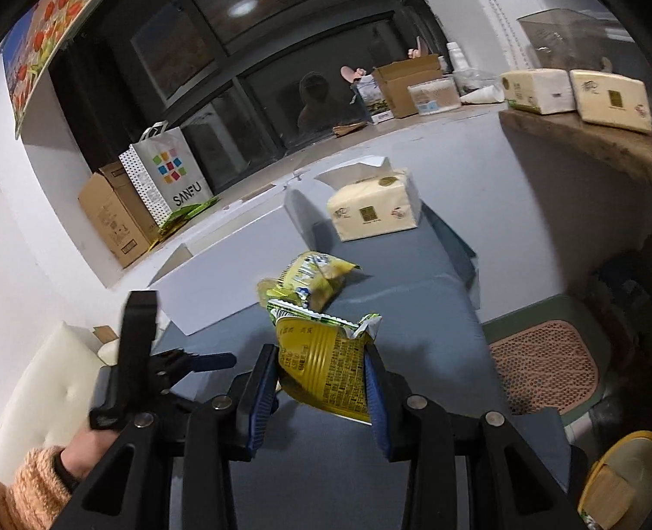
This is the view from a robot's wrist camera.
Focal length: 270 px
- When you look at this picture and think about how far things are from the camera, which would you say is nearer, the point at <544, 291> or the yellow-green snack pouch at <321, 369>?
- Looks like the yellow-green snack pouch at <321, 369>.
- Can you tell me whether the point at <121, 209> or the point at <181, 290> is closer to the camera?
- The point at <181, 290> is the nearer one.
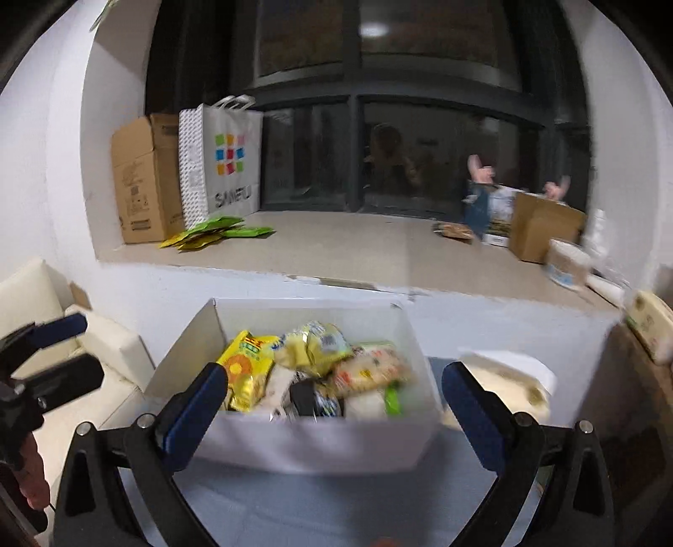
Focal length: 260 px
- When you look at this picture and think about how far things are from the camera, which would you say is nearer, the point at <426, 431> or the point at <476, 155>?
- Looks like the point at <426, 431>.
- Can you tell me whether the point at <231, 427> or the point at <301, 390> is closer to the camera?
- The point at <231, 427> is the nearer one.
